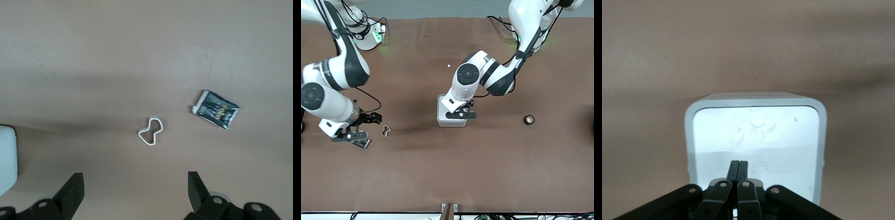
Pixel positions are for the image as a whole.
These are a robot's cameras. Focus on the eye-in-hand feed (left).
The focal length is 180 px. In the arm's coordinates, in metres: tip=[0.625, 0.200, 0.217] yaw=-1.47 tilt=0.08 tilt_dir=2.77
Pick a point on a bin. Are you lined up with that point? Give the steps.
Bin: pixel (7, 158)
Where the gripper would land: (145, 119)
Gap right in the image ≈ -0.285 m
Gap up in the image ≈ -0.071 m
Image right, in the arm's axes = (cos(yaw), sin(yaw)) = (cos(-1.47), sin(-1.47)) = (0.101, -0.995)
Image up, in the arm's axes = (-sin(yaw), cos(yaw)) = (0.995, 0.101)
Move = gap right · image right + gap up · image up = -0.285 · (0.101, -0.995) + (-0.071) · (0.995, 0.101) = (-0.099, 0.276) m
New position = tip + move = (0.625, 0.200) + (-0.099, 0.276) = (0.526, 0.476) m
Distance to move = √((-0.099)² + 0.276²) = 0.293 m
Lined up (within 0.02 m)? 0.293 ≥ 0.02, so no
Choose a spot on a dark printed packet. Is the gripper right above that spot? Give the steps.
Dark printed packet: pixel (215, 110)
Where the gripper would land: (145, 119)
Gap right in the image ≈ 0.135 m
Gap up in the image ≈ 0.026 m
Image right, in the arm's axes = (cos(yaw), sin(yaw)) = (cos(-1.47), sin(-1.47)) = (0.101, -0.995)
Image up, in the arm's axes = (-sin(yaw), cos(yaw)) = (0.995, 0.101)
Move = gap right · image right + gap up · image up = 0.135 · (0.101, -0.995) + 0.026 · (0.995, 0.101) = (0.040, -0.132) m
New position = tip + move = (0.625, 0.200) + (0.040, -0.132) = (0.665, 0.068) m
Distance to move = √(0.040² + (-0.132)²) = 0.138 m
Lined up (within 0.02 m)? 0.138 ≥ 0.02, so no
